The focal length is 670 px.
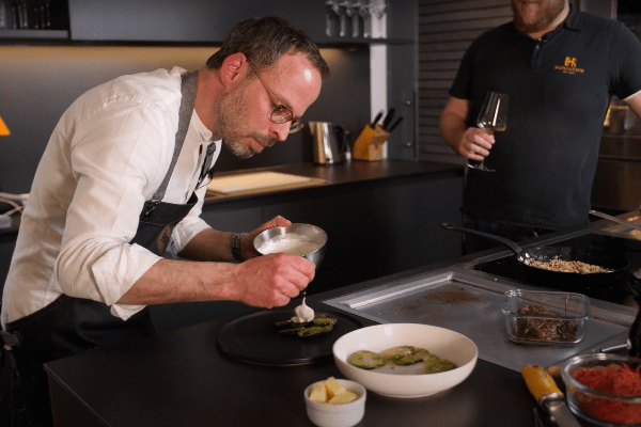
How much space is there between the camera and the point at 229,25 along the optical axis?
3418mm

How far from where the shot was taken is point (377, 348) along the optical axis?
1206mm

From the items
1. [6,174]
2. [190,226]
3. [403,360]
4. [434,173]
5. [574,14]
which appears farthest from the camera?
[434,173]

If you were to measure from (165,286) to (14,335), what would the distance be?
0.63m

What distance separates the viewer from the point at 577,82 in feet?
8.45

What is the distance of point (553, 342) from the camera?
4.09 feet

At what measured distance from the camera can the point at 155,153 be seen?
1358 mm

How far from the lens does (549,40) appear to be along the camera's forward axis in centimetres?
262

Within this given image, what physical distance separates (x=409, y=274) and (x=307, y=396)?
0.77 meters

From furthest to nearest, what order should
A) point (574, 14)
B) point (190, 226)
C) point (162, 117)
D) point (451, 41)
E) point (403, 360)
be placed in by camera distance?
point (451, 41) > point (574, 14) > point (190, 226) > point (162, 117) > point (403, 360)

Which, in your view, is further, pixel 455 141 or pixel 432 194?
pixel 432 194

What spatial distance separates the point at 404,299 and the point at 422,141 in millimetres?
3907

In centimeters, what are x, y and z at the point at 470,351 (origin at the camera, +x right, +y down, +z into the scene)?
(25, 23, 112)

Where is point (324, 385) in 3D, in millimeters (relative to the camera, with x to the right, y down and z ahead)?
(6, 257, 1004)

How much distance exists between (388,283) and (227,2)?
7.36 ft

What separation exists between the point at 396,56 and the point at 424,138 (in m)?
0.89

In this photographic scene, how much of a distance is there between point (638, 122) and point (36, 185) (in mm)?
3363

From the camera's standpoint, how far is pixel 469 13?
15.9 feet

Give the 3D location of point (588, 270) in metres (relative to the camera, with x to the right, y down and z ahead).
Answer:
(0.67, 0.14, 1.69)

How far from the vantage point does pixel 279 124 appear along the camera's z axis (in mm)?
1533

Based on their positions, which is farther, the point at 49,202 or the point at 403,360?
the point at 49,202

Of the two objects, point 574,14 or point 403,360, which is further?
point 574,14

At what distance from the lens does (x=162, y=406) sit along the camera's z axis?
1059 mm
